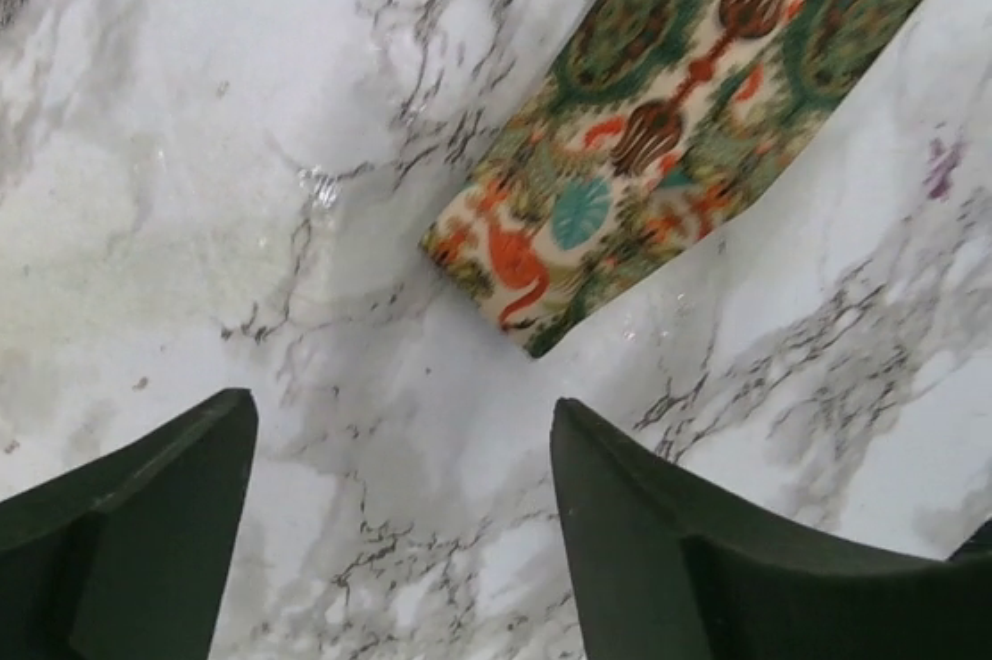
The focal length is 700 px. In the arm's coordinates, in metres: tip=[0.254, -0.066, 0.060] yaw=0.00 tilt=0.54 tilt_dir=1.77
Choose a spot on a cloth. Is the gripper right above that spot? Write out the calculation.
Cloth: pixel (748, 8)
Going straight down, the gripper lands at: (423, 340)
Error right in the image ≈ 0.069 m
Error up in the image ≈ 0.082 m
Image right, in the arm's axes = (cos(yaw), sin(yaw)) = (cos(0.00), sin(0.00)) = (1.000, 0.000)
Image up, in the arm's axes = (-sin(yaw), cos(yaw)) = (0.000, 1.000)
Move = error right × image right + error up × image up = 0.069 × (1.000, 0.000) + 0.082 × (0.000, 1.000) = (0.069, 0.082) m
Goal = tip + move = (0.254, -0.066) + (0.069, 0.082) = (0.323, 0.016) m
Distance to move = √(0.069² + 0.082²) = 0.107 m
Lined up (within 0.02 m)? 0.107 ≥ 0.02, so no
